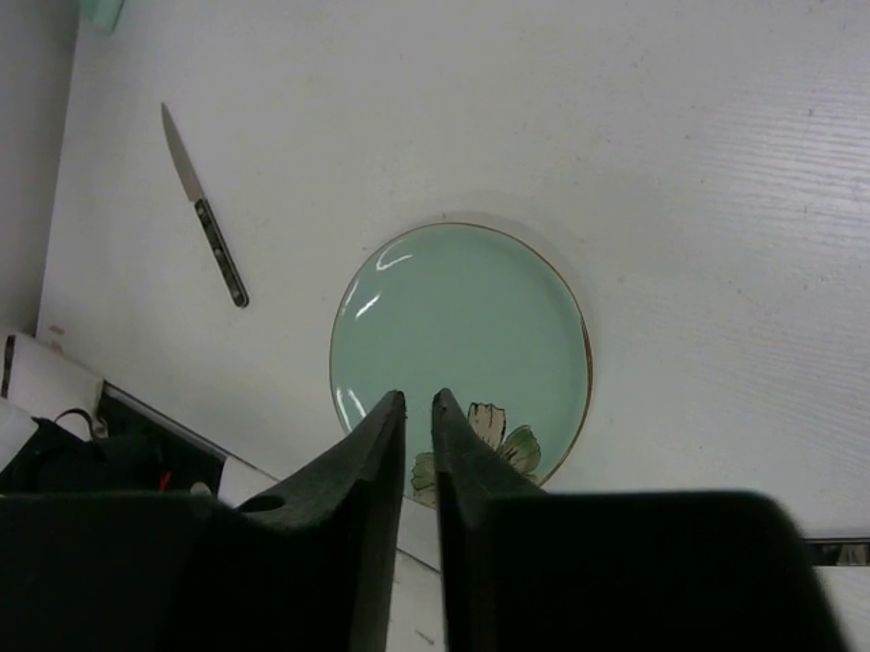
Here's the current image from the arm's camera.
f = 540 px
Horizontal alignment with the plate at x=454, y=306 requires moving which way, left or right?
right
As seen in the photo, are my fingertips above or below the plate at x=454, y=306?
below
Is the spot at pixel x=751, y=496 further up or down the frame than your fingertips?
down
